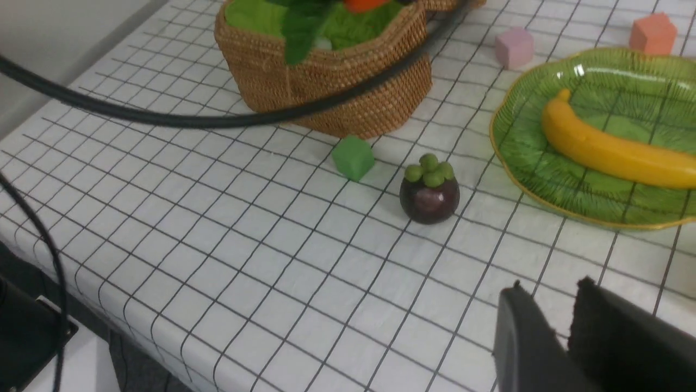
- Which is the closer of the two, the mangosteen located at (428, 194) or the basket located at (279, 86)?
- the mangosteen
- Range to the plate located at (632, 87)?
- approximately 57.2 cm
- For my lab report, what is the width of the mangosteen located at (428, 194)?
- approximately 6.0 cm
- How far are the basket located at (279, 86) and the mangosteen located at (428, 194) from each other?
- approximately 25.8 cm
